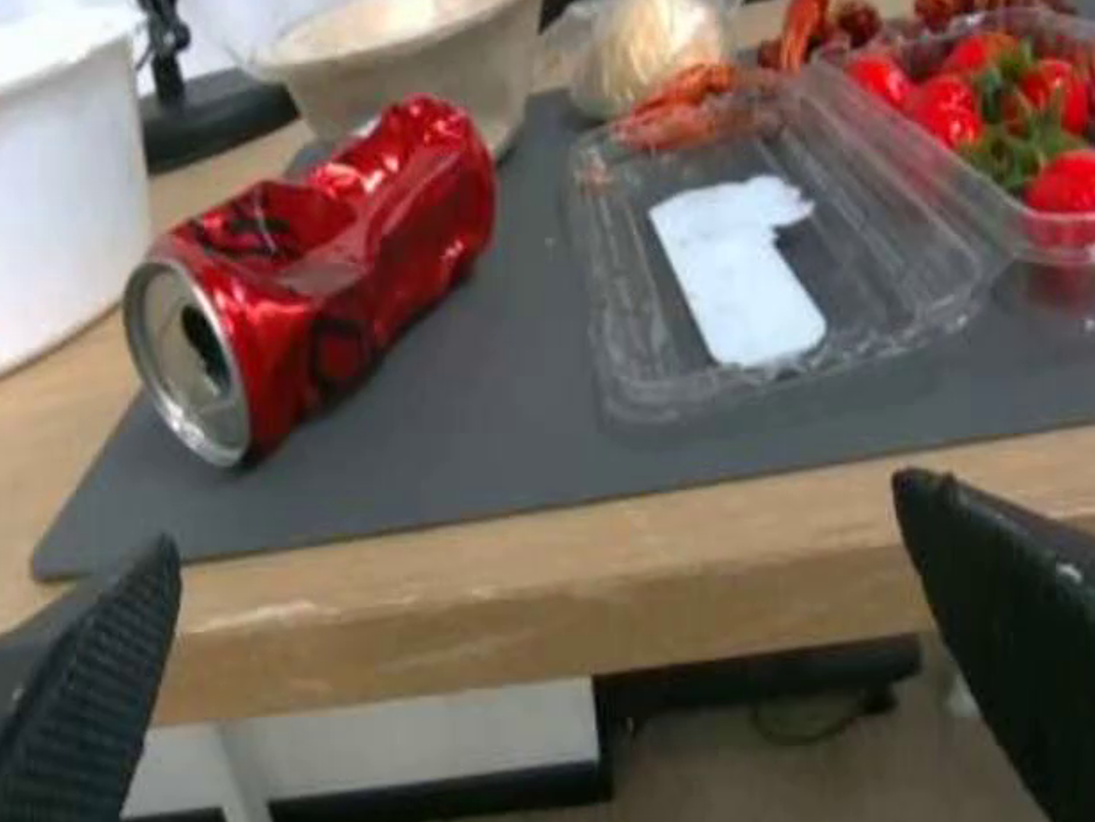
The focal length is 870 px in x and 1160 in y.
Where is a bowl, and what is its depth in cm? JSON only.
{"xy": [451, 36], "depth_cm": 38.4}
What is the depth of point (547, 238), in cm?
36.8
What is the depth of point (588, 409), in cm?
26.5
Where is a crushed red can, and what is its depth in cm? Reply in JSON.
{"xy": [261, 308], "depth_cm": 25.7}
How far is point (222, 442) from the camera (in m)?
0.279
